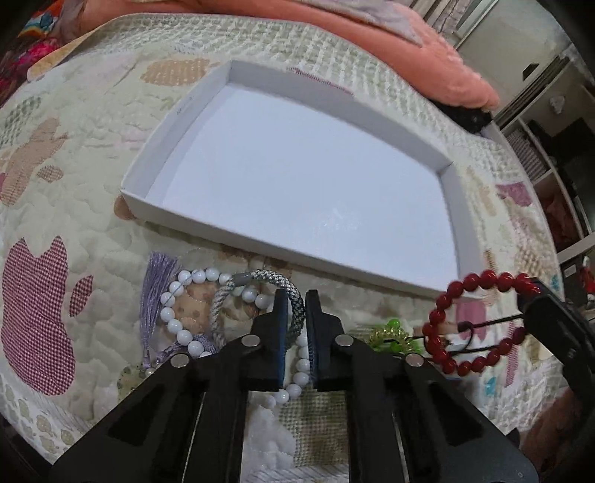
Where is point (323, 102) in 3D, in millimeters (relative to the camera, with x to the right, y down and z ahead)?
(35, -172, 240)

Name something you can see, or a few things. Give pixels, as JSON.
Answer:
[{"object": "quilt", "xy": [55, 207]}, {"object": "red bead bracelet", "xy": [479, 323]}]

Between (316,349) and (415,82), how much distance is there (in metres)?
0.641

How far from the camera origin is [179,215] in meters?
0.115

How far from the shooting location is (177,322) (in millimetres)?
118

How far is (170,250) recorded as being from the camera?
139 mm

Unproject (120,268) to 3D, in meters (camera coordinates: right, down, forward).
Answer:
(-0.117, 0.016, 0.121)

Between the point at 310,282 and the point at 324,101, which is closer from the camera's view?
the point at 310,282

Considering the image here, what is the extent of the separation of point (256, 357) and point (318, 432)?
0.339ft

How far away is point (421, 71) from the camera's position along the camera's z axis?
389 mm

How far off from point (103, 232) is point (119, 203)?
0.026m

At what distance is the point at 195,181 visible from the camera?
15.9 centimetres

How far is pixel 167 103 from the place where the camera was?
0.607 ft

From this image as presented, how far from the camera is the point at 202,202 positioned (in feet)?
0.509

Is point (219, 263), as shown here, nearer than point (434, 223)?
Yes

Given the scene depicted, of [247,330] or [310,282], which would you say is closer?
[247,330]

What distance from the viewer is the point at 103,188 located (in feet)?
0.440

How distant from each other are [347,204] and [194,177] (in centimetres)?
13.1
